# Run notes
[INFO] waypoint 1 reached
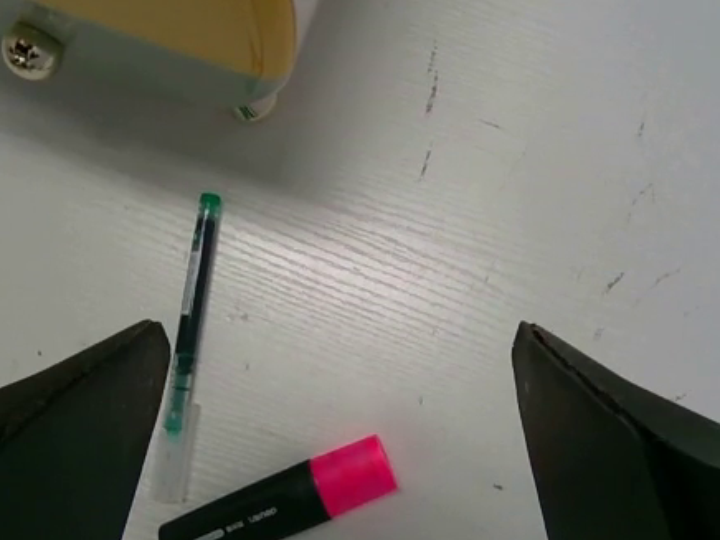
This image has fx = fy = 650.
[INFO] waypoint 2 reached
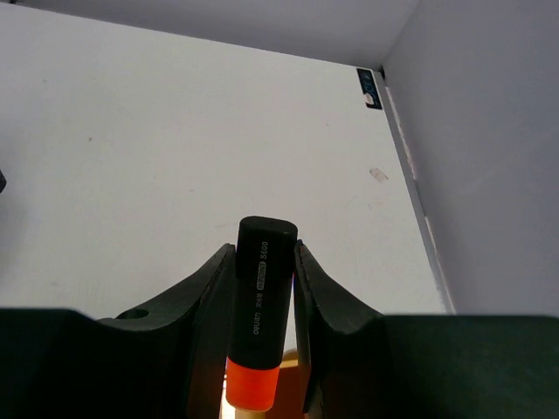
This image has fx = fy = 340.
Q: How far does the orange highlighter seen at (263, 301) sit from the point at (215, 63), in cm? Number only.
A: 55.6
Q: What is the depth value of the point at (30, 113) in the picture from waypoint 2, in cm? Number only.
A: 45.7
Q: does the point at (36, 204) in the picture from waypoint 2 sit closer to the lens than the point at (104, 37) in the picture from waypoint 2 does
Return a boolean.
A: true
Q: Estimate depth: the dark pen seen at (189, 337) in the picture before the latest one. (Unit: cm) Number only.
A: 29.9
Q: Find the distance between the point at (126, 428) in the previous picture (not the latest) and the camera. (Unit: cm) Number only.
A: 12.6
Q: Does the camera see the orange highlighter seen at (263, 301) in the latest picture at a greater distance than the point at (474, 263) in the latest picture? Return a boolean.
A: false
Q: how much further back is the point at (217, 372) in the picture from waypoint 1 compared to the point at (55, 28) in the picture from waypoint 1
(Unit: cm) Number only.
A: 5.2
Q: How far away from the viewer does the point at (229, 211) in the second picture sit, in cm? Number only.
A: 46.8
